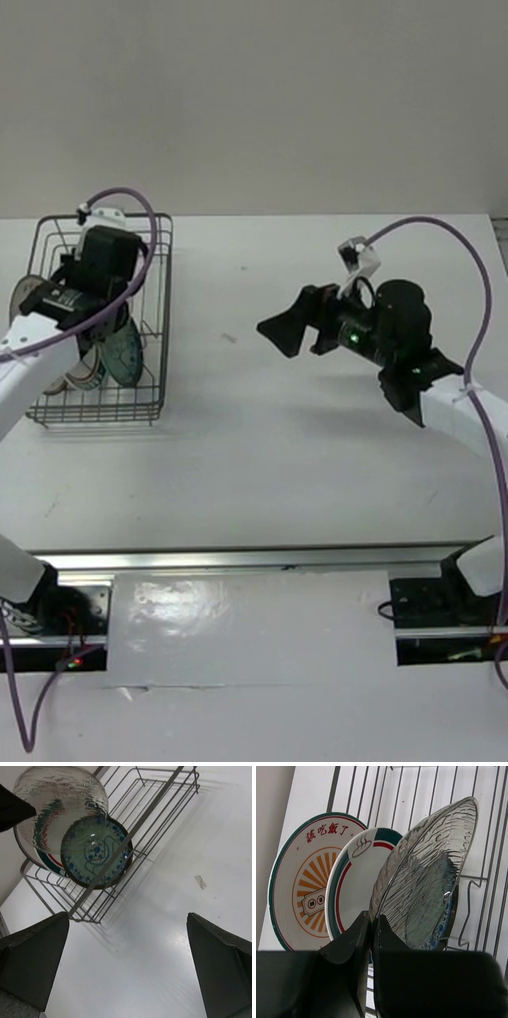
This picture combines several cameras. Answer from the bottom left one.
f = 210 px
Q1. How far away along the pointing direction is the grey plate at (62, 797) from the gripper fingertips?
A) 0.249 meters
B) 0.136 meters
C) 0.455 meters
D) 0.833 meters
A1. A

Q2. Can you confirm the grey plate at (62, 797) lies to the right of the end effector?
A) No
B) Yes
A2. A

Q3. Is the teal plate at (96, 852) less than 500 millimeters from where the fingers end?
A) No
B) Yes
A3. B

